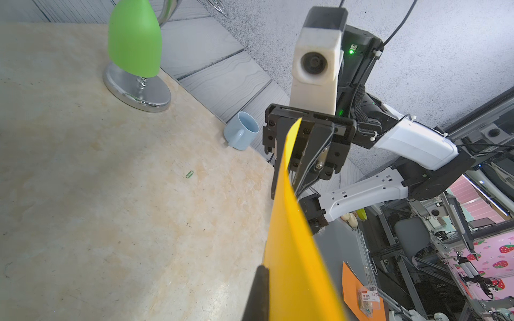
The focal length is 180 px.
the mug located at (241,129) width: 9.9 cm
